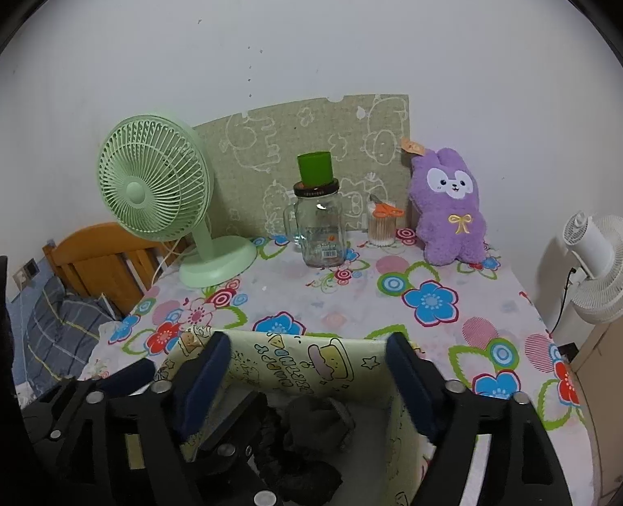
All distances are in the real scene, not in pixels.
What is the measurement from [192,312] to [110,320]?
2.066 feet

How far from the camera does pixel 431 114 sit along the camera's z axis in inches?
15.47

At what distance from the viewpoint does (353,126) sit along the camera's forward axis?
1.418 ft

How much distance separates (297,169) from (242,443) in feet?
1.58

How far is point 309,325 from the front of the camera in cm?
31.9

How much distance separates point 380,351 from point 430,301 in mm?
195

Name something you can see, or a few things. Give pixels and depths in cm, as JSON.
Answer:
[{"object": "purple plush bunny", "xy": [452, 207], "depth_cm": 36.1}]

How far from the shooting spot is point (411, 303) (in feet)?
1.06

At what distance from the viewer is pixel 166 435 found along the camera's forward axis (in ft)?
0.15

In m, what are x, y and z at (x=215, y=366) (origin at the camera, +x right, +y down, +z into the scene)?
(-0.039, 0.045, 0.088)

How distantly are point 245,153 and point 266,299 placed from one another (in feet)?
1.01

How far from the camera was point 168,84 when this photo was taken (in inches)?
15.64

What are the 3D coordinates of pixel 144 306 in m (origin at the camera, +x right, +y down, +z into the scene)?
(-0.321, 0.098, 0.397)

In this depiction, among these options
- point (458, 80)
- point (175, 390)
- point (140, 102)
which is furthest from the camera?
point (140, 102)

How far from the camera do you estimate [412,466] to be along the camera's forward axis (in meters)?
0.09

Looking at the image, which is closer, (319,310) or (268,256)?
(319,310)

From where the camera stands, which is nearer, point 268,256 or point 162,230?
point 162,230

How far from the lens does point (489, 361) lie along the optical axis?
214mm
